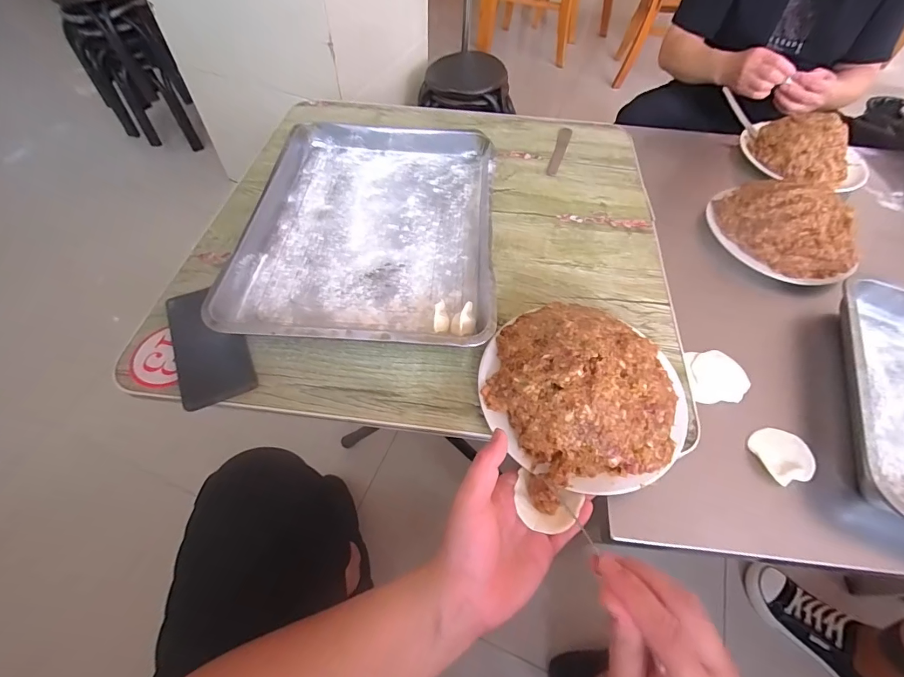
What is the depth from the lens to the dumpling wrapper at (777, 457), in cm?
44.7
